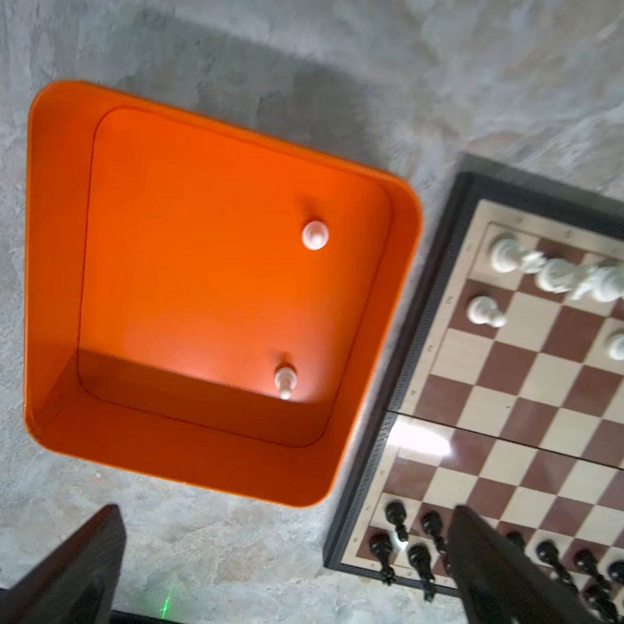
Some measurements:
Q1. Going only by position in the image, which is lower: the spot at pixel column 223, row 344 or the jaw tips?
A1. The jaw tips

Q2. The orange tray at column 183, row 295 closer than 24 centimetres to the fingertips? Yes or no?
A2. Yes

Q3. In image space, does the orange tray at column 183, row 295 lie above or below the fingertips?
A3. Above

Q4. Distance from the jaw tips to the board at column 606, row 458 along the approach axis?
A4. About 11.6 centimetres

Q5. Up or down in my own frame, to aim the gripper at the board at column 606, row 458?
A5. Down

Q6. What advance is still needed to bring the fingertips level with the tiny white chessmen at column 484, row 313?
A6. About 12.7 centimetres

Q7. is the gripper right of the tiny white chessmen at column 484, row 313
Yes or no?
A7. No

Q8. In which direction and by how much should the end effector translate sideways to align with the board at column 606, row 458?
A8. Right: 22.8 centimetres

